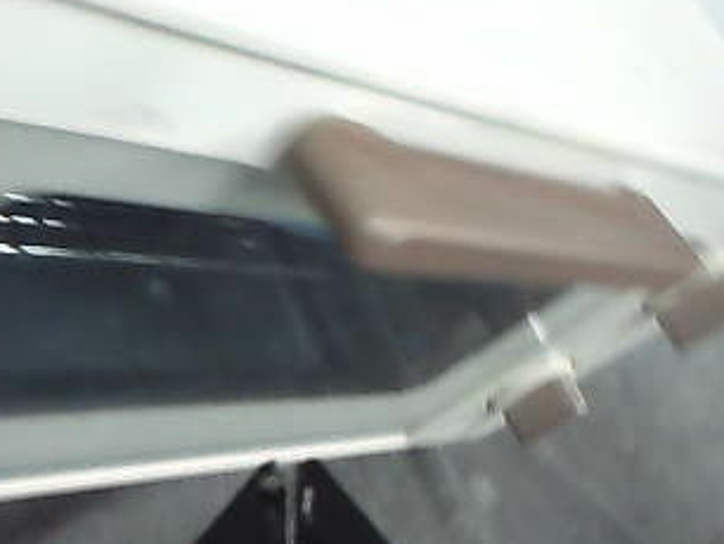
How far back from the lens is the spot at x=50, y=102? 15.0 cm.
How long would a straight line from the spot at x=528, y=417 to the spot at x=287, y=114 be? 27.9 cm.
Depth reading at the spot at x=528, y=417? 43.3 cm.
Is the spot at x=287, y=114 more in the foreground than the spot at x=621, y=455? Yep.
